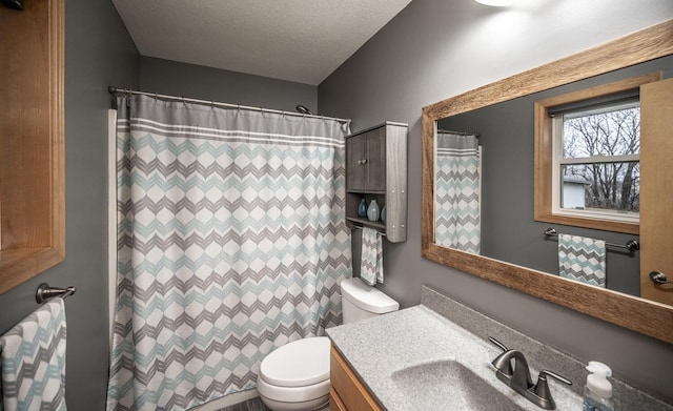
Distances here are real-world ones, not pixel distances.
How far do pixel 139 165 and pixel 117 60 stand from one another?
642 mm

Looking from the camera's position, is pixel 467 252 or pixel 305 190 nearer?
pixel 467 252

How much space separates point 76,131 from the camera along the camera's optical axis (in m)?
1.12

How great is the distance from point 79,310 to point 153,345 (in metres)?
0.56

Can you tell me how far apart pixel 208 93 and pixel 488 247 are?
2408mm

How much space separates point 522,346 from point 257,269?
4.92ft

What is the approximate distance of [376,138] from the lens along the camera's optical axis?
61.4 inches

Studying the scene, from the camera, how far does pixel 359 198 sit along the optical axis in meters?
1.99

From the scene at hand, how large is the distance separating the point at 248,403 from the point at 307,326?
61 cm

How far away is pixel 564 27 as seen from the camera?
2.82 feet

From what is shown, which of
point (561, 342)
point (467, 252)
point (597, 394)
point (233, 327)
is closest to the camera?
point (597, 394)

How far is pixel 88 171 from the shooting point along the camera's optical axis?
124 centimetres

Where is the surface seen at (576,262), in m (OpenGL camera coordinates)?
(0.73, -0.17, -0.83)

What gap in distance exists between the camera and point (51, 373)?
0.77 m

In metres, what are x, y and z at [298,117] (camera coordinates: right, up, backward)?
(-0.27, 0.63, -1.95)

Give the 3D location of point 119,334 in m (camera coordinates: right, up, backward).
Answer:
(-1.25, -0.74, -1.57)

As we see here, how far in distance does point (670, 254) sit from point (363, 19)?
1721 millimetres

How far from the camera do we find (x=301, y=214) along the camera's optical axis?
1.99 metres

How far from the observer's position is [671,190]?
66 cm

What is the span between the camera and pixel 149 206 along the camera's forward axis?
5.14ft

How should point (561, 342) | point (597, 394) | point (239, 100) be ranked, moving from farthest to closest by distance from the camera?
point (239, 100)
point (561, 342)
point (597, 394)

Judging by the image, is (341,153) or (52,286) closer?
(52,286)

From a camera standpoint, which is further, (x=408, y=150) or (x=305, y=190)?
(x=305, y=190)
